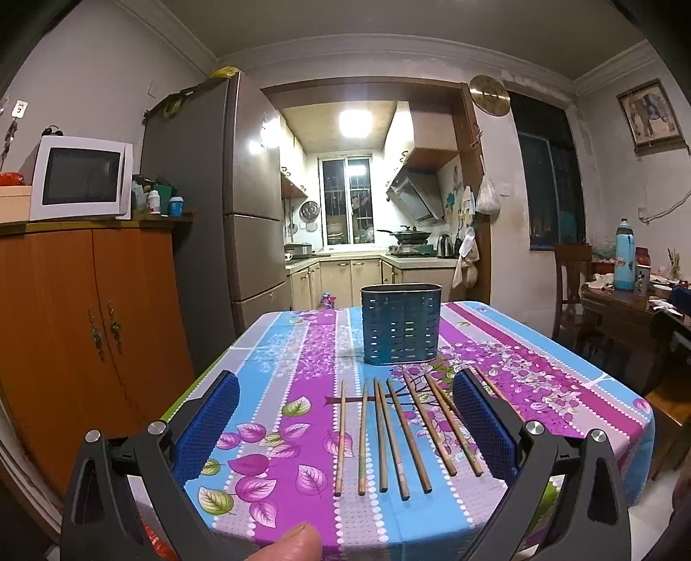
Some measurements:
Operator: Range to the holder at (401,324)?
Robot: 46.5 centimetres
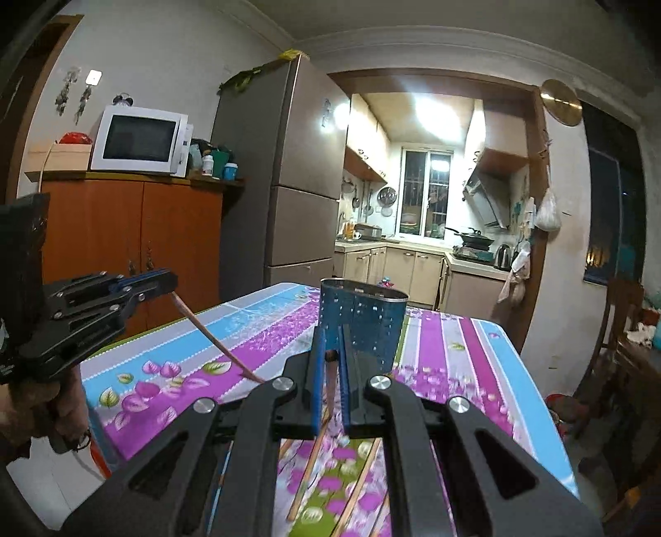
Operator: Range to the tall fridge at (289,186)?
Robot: 106.0 centimetres
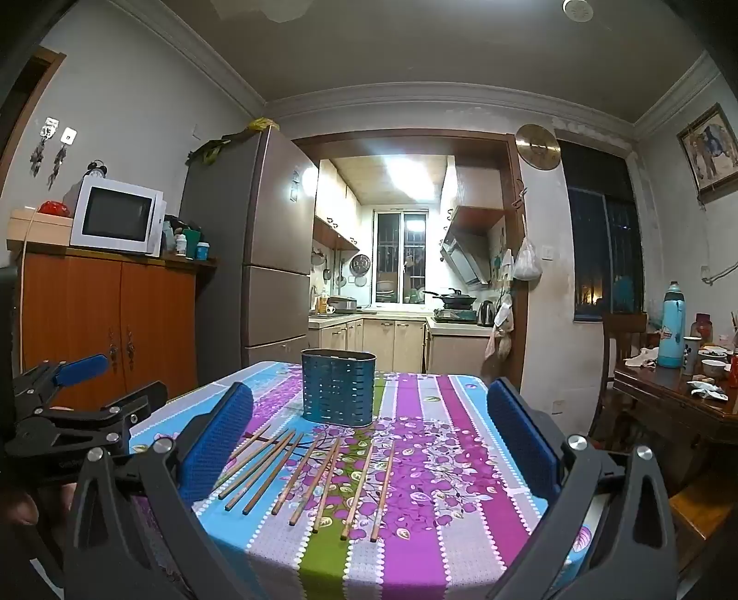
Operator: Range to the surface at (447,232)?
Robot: 255.3 centimetres
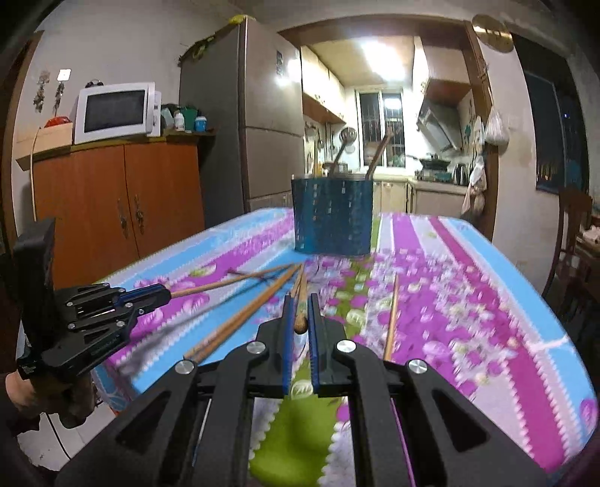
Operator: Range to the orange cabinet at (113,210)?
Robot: 65.1 centimetres
